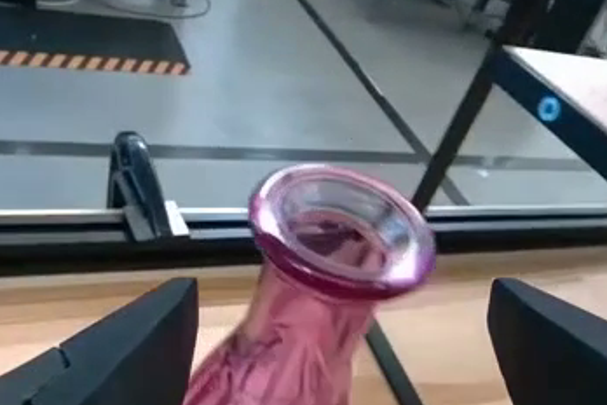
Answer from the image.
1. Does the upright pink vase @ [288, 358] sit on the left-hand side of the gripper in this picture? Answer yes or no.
Yes.
